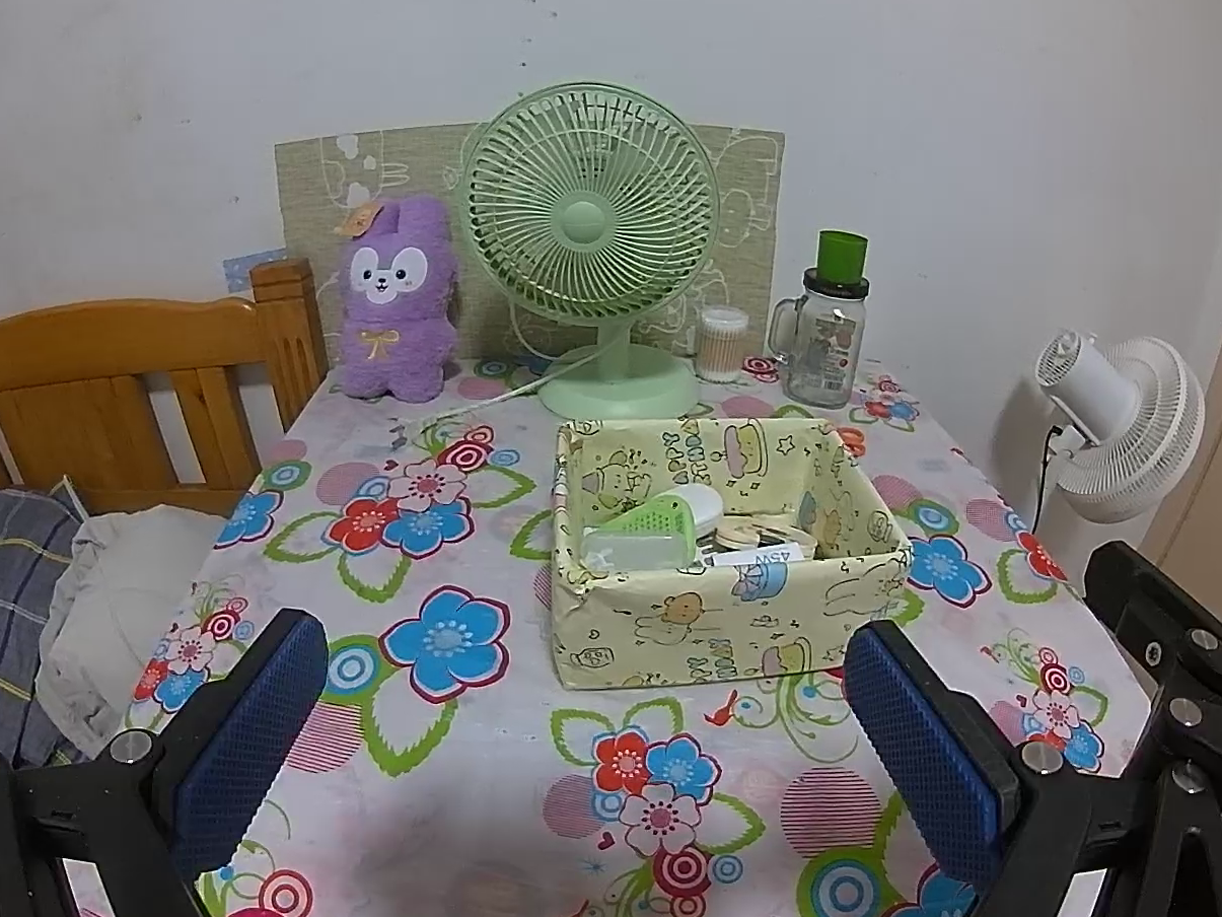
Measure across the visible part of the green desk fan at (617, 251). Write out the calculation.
Physical size ≈ 20.4 cm
Edge pixels: (474, 251), (708, 251)
Size in pixels = 708 - 474 = 234 px
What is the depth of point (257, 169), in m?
0.630
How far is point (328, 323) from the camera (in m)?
0.730
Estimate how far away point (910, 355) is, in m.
0.794
